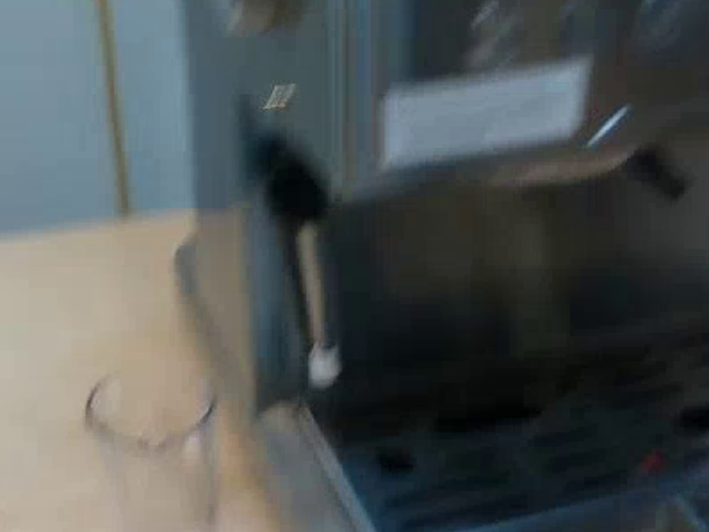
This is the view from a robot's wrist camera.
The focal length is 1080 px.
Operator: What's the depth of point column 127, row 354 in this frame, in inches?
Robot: Around 25.7 in.
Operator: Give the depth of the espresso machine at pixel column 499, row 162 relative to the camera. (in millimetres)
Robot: Around 363 mm.
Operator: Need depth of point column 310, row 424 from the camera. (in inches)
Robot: Around 20.0 in.
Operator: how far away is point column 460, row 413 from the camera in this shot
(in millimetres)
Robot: Around 519 mm.
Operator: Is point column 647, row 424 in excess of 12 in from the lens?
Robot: Yes.
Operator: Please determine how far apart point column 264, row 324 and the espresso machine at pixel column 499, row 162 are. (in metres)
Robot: Around 0.174 m.
